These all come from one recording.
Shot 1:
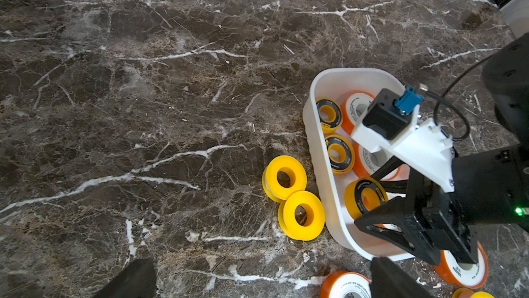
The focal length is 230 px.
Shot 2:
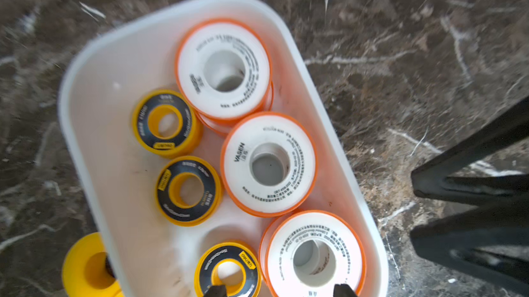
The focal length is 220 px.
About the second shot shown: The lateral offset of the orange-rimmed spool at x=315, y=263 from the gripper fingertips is 3.0 cm to the right.
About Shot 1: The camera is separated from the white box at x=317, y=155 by 31.4 cm.
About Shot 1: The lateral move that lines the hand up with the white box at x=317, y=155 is 7.9 cm to the right.
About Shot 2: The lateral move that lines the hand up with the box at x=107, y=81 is 12.9 cm to the left.
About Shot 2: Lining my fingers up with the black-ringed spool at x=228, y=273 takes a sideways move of 4.4 cm to the left.
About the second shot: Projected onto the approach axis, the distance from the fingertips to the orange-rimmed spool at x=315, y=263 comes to 6.7 cm.
